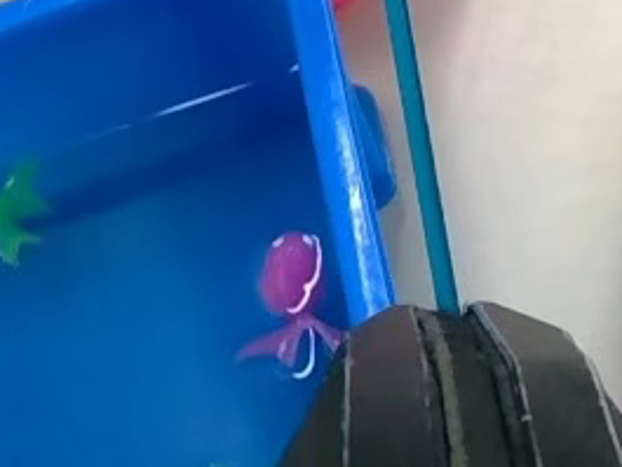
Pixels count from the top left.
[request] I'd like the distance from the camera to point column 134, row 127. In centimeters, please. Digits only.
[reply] 29.1
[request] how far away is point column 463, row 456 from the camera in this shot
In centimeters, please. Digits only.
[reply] 6.4
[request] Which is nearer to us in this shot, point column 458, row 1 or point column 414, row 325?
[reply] point column 414, row 325
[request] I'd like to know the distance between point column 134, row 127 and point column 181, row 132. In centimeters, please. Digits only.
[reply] 1.4
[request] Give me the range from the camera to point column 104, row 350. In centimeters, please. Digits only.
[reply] 28.4
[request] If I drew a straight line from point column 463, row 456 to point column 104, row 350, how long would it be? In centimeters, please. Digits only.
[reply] 23.3
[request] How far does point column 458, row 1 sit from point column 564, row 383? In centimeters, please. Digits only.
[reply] 27.9
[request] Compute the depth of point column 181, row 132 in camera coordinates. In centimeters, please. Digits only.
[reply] 29.5
